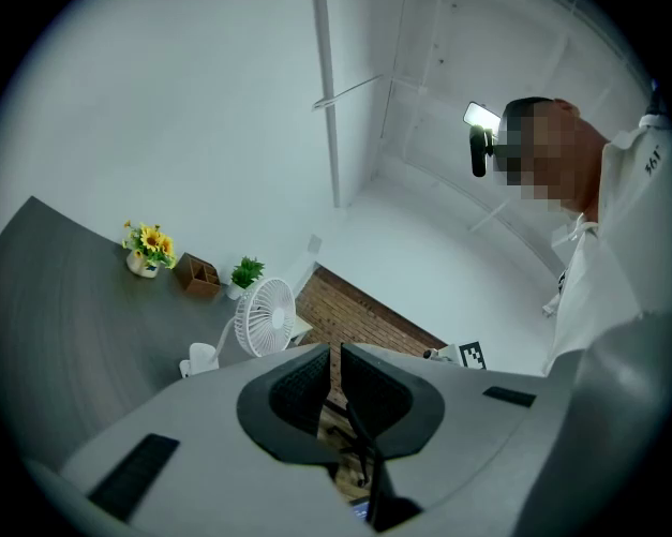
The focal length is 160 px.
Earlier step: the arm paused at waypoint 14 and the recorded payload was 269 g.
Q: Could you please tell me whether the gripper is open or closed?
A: The gripper is slightly open, with a narrow gap between its two black fingers.
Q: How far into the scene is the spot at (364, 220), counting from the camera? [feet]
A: About 7ft
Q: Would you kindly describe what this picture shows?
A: A fisheye view past a black two-fingered gripper shows a grey tabletop with yellow flowers, a brown box, a green plant and a white fan, with a person in a white top at the right.
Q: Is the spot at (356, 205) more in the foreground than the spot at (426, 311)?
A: Nope
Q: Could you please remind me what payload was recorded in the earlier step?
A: It was 269 g.
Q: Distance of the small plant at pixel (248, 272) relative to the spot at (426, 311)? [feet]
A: About 6ft
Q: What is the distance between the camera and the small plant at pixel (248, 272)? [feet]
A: About 3ft
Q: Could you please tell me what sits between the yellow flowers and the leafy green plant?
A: A brown box with compartments sits between them.
